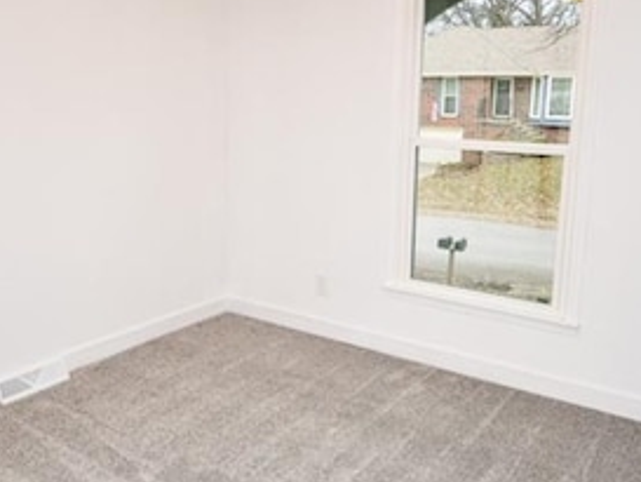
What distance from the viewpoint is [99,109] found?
3.42m

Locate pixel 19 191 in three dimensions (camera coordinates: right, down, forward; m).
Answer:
(-1.49, -0.25, 3.11)

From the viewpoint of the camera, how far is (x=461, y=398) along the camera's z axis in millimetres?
3351

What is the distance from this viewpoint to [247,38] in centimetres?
406

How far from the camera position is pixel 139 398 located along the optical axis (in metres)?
3.23

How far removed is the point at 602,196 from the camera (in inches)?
123

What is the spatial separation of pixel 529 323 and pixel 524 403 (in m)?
0.40

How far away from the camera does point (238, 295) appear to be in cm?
448

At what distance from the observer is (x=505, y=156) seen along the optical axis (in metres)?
3.45

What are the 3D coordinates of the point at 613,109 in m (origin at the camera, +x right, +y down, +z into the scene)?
(1.31, -0.60, 3.02)

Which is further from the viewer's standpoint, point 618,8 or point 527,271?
point 527,271

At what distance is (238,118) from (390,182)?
1146 millimetres

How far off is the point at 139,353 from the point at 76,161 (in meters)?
1.17

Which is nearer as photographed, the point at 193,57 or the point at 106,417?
the point at 106,417

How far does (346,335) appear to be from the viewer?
13.2 ft

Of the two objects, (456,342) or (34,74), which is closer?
(34,74)

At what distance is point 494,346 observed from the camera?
11.7 feet

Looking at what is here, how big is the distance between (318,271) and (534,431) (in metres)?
1.57

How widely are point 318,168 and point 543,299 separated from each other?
1464 millimetres

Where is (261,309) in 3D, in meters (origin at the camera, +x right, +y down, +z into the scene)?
(-0.41, 0.44, 4.37)

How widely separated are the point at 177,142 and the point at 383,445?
2.16 meters
